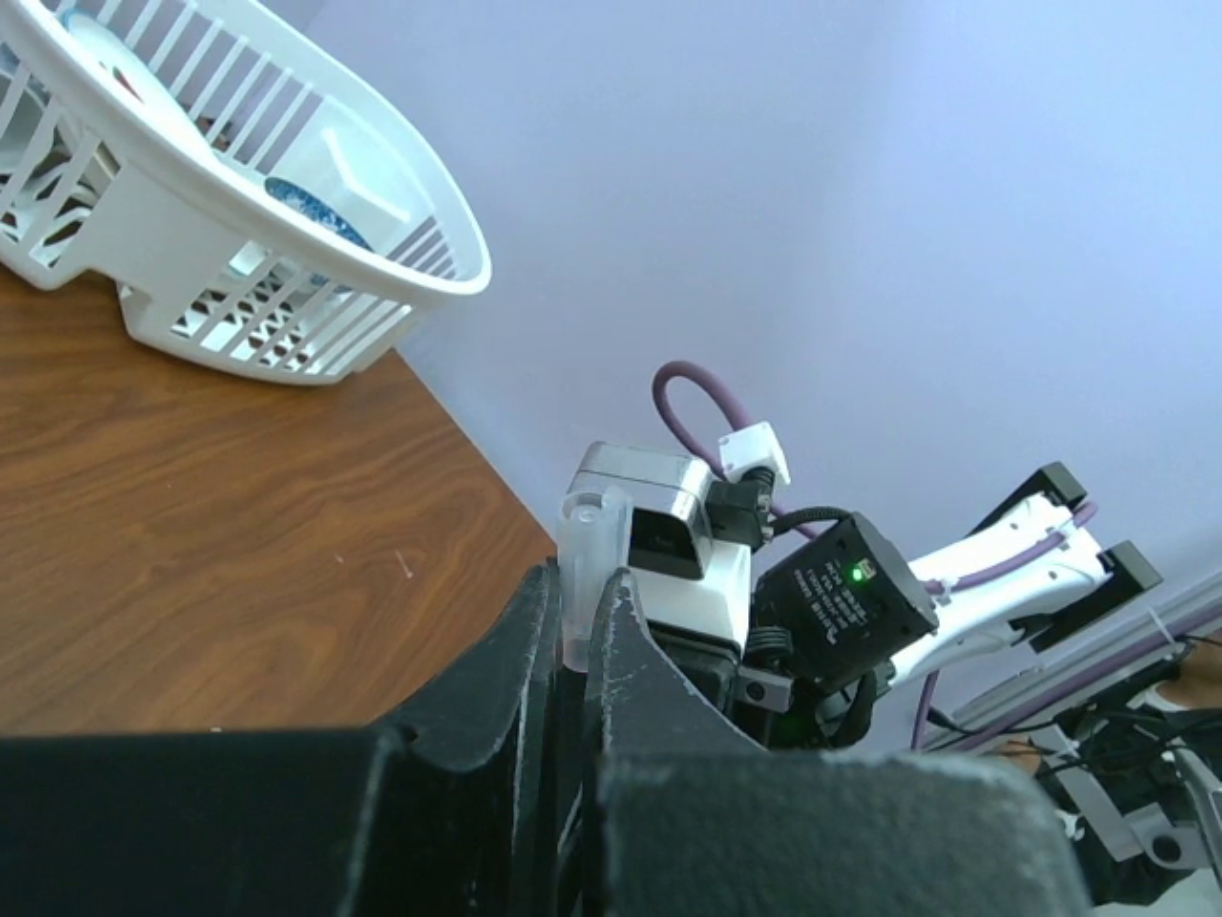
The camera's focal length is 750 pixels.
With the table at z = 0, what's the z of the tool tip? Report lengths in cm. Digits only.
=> 29.7
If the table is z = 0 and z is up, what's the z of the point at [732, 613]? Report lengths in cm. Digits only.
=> 28.4
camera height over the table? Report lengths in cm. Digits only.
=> 36.5
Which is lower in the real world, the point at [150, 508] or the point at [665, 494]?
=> point at [150, 508]
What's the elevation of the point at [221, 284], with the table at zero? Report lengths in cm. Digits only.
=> 8.3
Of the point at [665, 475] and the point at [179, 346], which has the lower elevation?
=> point at [179, 346]
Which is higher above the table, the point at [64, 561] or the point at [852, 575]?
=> point at [852, 575]
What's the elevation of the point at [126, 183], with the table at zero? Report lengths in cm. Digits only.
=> 11.2
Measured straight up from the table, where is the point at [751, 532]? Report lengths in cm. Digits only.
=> 30.6
